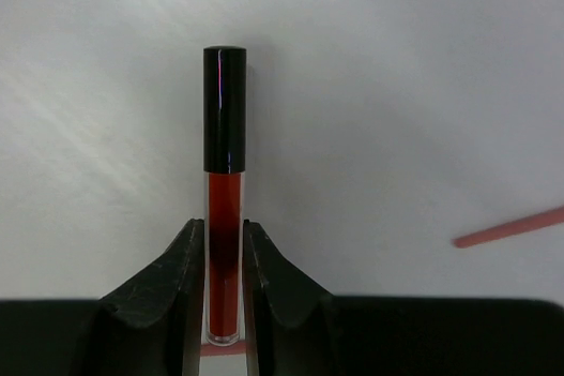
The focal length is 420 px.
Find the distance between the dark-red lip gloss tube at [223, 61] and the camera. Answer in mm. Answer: 122
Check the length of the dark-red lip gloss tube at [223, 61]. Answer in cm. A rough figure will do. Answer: 10
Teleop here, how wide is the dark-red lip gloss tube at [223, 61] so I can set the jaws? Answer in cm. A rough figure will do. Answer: 1
